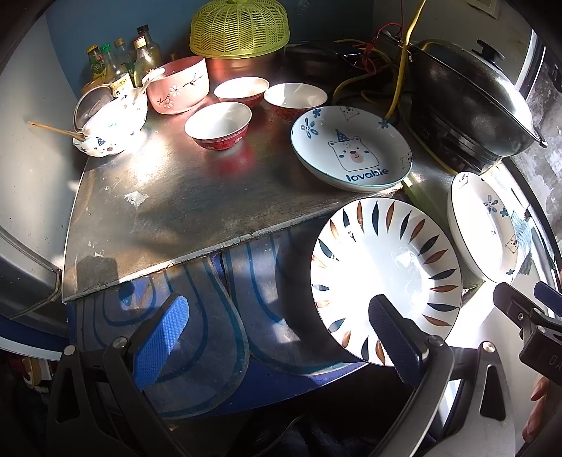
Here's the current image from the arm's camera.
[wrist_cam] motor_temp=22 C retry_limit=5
From this vantage point, how far off is the spot at column 194, row 377? Answer in centimeters. Roughly is fine. Just the number. Answer: 18
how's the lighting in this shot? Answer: uneven, with bright glare and dark shadows
how much behind the metal counter at column 168, row 197 is the spot at column 124, row 163
Answer in centimeters. Roughly is fine. Just the number. Answer: 5
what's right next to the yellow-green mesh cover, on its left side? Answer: a pink pot or bowl with a floral pattern is just to the left of it.
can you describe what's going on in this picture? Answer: it's a cluttered kitchen corner with a worn metal counter holding bowls, plates and some cookware. bottles stand at the back by a blue wall, and a dark lidded pan sits off to the right. black gripper parts with blue pads poke in along the lower part of the view.
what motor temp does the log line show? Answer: the log line shows a motor temp of 22 C.
depth from camera for the pink bowl at column 179, row 84
Answer in centimeters. Roughly is fine. Just the number. Answer: 32
camera to the leaf-pattern plate at column 386, row 267 distance pls
Answer in centimeters. Roughly is fine. Just the number. Answer: 23
